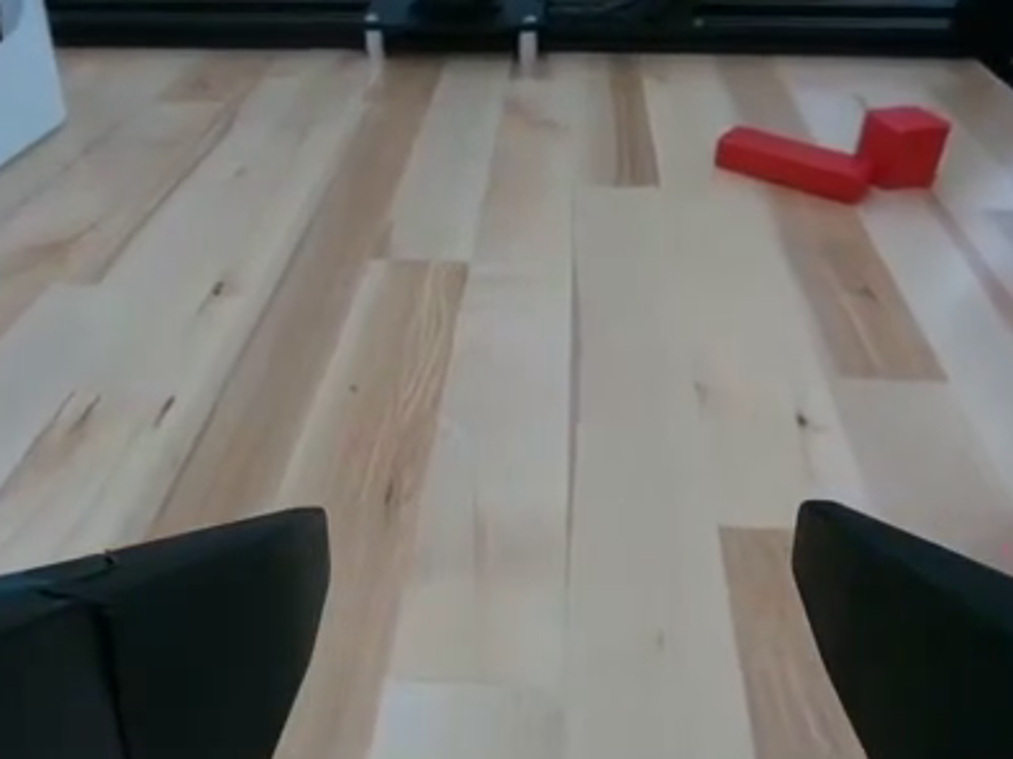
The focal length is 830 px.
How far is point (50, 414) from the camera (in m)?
0.28
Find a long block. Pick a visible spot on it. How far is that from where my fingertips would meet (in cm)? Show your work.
Where the fingertips would meet: at (560, 544), depth ≈ 11.0 cm
Long block: at (904, 132), depth ≈ 39.5 cm
Ahead = object depth − fingertip depth = 39.5 − 11.0 = 28.5 cm
Right of the fingertips ≈ 19.1 cm
Down from the fingertips ≈ -14.6 cm
Straight-line distance = √(ahead² + right² + down²) = √(28.5² + 19.1² + (-14.6)²) = 37.3 cm
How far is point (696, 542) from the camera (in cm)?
23.6
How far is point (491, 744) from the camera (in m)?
0.19
